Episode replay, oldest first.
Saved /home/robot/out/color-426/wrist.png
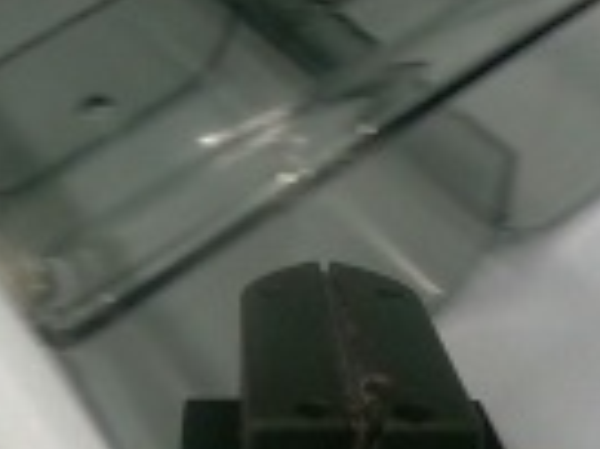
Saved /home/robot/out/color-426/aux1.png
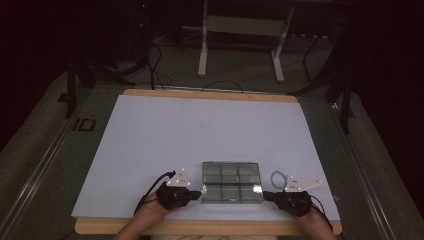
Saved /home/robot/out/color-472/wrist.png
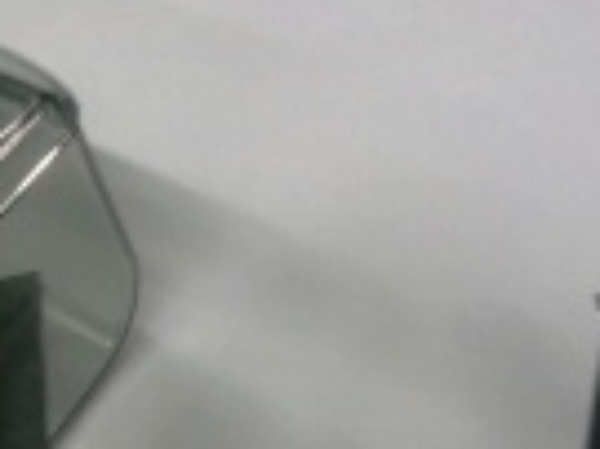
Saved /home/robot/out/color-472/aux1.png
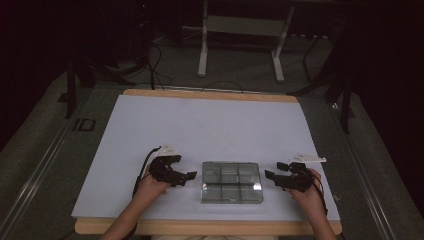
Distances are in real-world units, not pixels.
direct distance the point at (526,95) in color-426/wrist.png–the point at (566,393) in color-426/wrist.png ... 4.1 centimeters.
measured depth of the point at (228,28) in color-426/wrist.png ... 17.9 centimeters.
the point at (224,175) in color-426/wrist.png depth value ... 9.9 centimeters.
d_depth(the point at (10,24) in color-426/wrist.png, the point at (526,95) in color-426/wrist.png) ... 6.8 centimeters.
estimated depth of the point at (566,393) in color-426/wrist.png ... 13.1 centimeters.
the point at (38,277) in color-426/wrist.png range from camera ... 9.3 centimeters.
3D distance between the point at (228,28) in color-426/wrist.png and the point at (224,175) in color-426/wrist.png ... 8.6 centimeters.
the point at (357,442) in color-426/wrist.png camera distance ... 7.5 centimeters.
